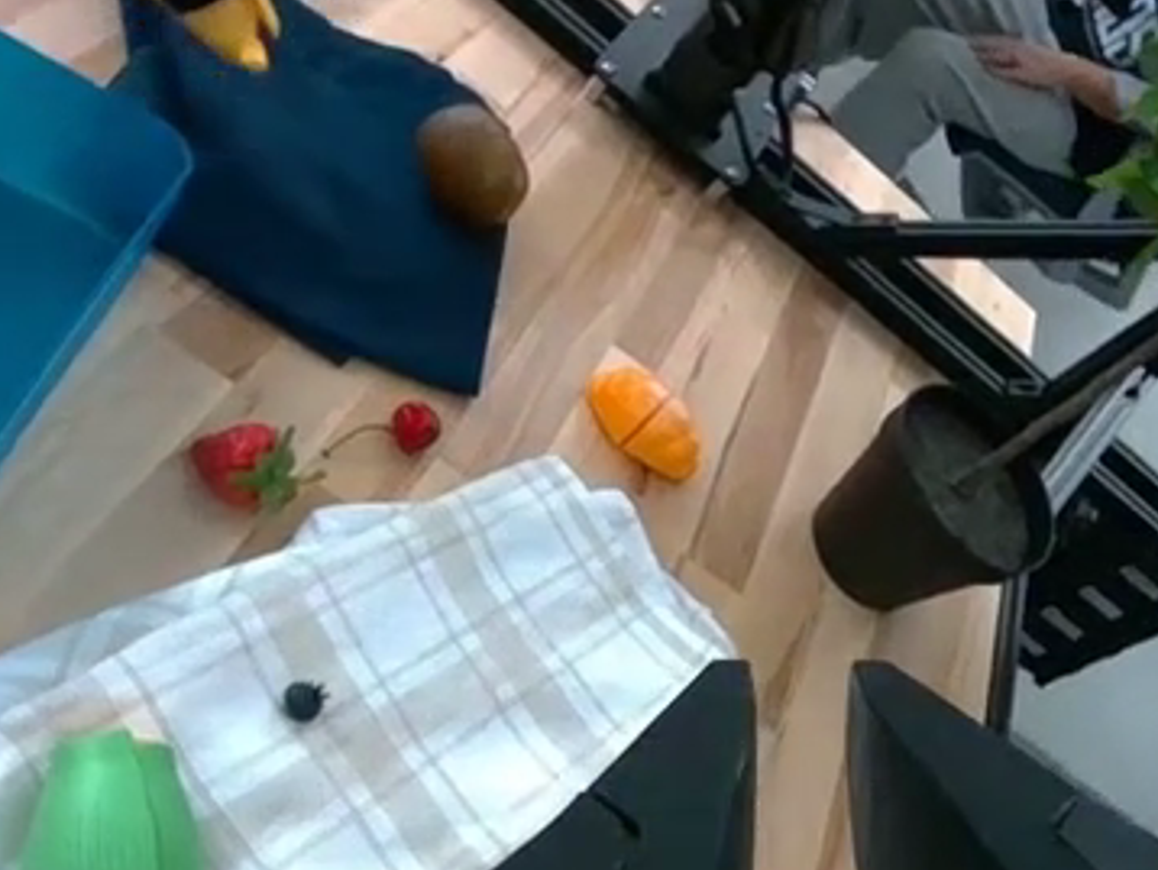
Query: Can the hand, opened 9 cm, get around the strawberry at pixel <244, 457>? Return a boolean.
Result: true
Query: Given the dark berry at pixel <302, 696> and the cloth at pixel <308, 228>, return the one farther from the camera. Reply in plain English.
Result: Farther: the cloth
